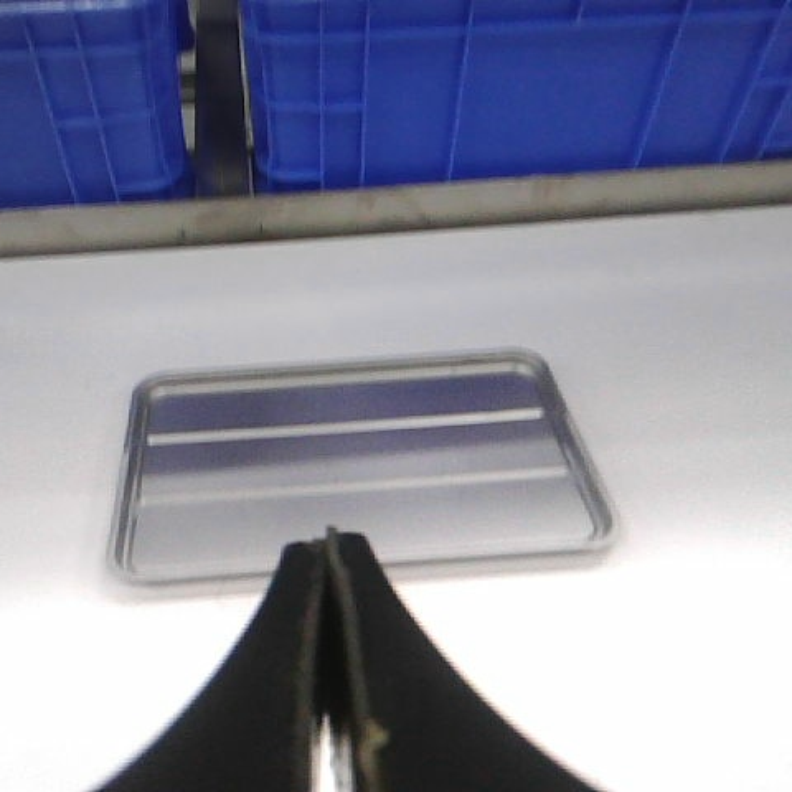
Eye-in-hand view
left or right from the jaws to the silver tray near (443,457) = right
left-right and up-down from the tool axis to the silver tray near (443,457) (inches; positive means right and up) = 2.5, -4.6
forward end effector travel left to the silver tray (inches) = 11.1
